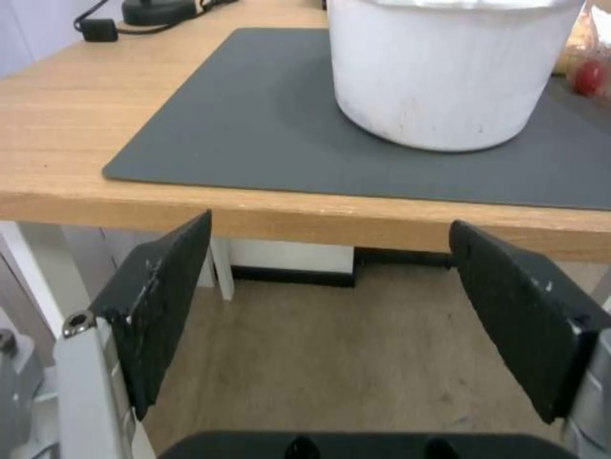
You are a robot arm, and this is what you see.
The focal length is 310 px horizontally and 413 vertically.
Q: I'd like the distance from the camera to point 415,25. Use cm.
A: It's 21.1 cm away.
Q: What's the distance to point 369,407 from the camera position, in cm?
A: Close to 91.6 cm.
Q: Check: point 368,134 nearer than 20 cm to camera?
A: No.
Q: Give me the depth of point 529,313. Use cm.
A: Approximately 8.4 cm.
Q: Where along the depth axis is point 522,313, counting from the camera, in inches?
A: Point 522,313 sits about 3.4 in away.
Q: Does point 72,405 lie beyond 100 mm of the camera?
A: No.
